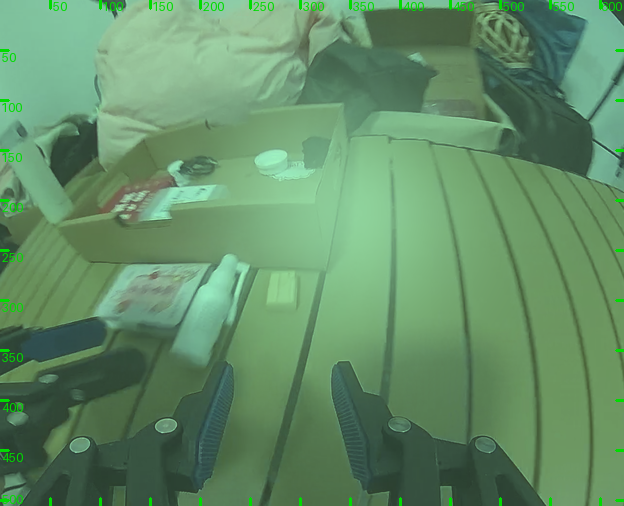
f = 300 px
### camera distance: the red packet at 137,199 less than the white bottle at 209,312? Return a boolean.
false

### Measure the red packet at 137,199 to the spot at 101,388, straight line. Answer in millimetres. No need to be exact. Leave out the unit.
287

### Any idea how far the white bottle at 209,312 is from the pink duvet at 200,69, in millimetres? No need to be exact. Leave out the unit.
358

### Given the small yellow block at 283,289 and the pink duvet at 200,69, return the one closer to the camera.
small yellow block

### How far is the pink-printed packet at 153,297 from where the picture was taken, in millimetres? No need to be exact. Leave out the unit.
222

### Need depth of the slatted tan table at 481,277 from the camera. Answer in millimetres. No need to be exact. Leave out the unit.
219

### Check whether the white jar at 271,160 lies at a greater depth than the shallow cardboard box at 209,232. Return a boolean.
true

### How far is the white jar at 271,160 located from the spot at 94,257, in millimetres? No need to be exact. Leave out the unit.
244

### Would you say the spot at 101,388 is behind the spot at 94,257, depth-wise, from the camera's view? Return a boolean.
false

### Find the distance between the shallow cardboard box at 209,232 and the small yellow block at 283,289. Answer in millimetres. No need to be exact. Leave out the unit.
74

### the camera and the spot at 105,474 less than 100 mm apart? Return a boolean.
true

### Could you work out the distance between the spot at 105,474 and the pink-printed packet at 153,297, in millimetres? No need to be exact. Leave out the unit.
193

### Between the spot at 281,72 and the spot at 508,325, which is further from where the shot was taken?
spot at 281,72

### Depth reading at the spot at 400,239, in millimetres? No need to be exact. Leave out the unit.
258

